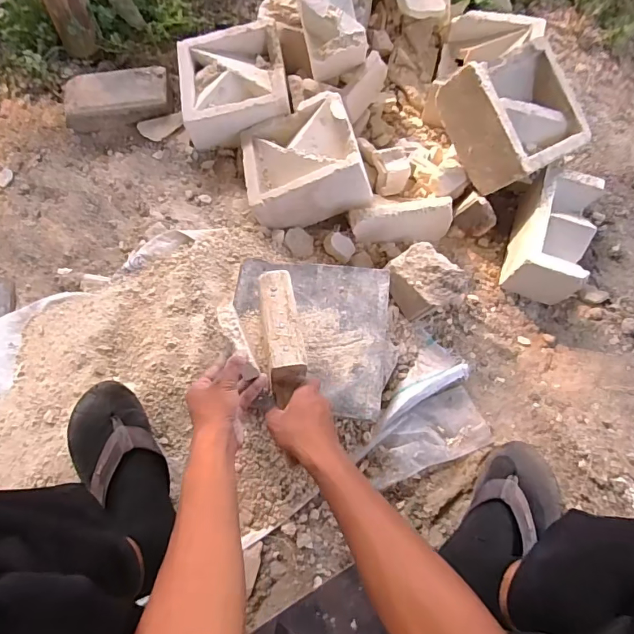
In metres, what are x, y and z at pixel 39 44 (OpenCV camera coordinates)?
(-0.620, -0.604, 0.980)

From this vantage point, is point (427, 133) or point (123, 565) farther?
point (427, 133)

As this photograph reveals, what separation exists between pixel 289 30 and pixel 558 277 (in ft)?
2.299

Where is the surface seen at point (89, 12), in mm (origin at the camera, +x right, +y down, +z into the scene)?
(-493, -655, 960)

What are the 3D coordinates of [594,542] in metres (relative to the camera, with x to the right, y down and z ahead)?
(0.251, 0.207, 0.431)

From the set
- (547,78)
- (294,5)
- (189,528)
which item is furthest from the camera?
(294,5)

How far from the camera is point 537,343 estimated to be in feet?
2.588

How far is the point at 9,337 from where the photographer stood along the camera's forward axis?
2.450 ft

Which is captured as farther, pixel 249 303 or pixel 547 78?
pixel 547 78

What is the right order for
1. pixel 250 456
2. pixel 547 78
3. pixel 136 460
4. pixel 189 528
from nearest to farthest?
pixel 189 528
pixel 136 460
pixel 250 456
pixel 547 78

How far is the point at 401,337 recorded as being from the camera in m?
0.778

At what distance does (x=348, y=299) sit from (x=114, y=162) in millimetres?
579

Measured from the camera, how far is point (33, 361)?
0.727m

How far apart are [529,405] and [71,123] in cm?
101.0

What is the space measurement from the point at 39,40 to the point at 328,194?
0.776 meters

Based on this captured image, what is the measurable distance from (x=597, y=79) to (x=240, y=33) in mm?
749

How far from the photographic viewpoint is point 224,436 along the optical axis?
496mm

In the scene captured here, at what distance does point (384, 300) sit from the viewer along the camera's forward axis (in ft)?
2.394

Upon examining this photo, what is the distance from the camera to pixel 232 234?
82.2cm

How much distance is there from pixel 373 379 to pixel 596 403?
0.368m

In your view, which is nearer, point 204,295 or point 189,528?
point 189,528

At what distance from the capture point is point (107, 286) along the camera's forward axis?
0.775 m

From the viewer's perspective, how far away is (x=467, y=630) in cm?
33.7
